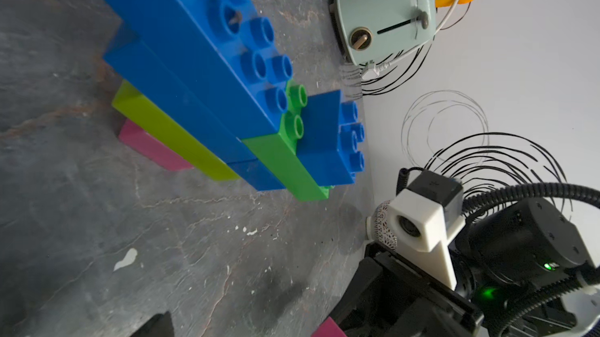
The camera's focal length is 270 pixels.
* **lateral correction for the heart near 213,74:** left
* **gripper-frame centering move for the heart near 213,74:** 2.6 cm to the left; 7.5 cm up
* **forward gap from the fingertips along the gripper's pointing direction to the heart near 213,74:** 2.5 cm
